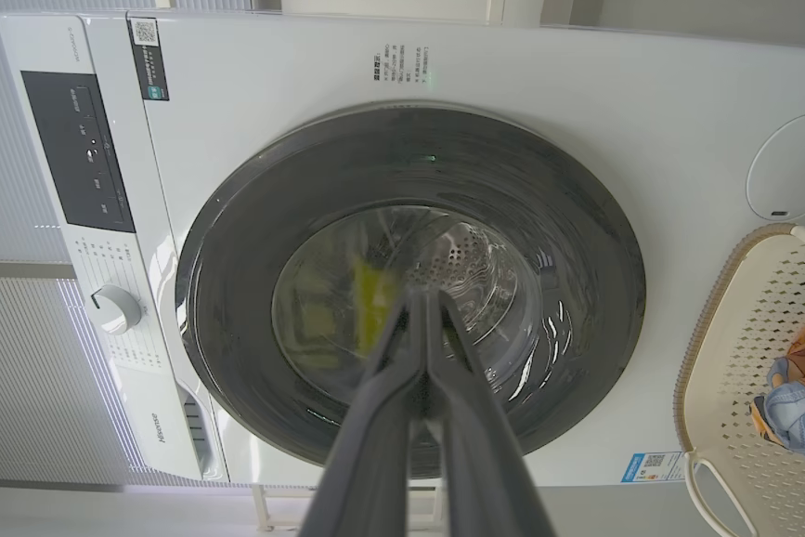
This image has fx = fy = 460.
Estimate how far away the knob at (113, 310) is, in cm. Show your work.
Physical size: about 5.4 cm
Edge pixels: (99, 290), (127, 329)
Apparent size = sqrt((127 - 99)^2 + (329 - 290)^2) = 48 px
Depth = focal length * physical size / apparent size = 460 * 5.4 / 48 = 51.8 cm
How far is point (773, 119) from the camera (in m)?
0.402
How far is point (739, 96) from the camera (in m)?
0.391
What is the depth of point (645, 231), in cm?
45.0
